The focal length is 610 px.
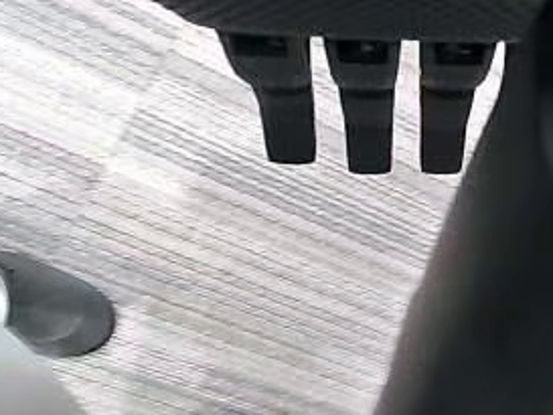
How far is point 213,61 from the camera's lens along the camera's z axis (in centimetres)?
59.8

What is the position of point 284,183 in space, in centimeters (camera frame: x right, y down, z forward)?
(0.9, -2.2, 58.3)

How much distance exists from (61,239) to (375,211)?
267 mm

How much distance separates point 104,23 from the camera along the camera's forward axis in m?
0.596

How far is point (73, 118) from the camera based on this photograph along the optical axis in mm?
579

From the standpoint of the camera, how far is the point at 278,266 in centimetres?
57.0

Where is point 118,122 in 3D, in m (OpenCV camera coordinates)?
(-0.130, -0.072, 0.581)

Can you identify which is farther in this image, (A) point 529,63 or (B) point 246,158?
(B) point 246,158

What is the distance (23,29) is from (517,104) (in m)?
0.595

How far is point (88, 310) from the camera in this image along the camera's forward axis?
0.543 meters

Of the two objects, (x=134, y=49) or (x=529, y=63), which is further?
(x=134, y=49)

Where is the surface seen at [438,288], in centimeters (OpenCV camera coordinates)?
(1.9, 1.0, 7.0)

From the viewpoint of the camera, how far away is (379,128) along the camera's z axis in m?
0.150

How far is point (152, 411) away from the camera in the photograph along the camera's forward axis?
54.2 centimetres

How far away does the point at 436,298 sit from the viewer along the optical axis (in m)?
0.071

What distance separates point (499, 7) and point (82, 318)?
522 mm

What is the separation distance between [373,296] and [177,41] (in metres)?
0.292

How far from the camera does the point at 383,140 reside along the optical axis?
15.4 centimetres

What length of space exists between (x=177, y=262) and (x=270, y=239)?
0.081 metres
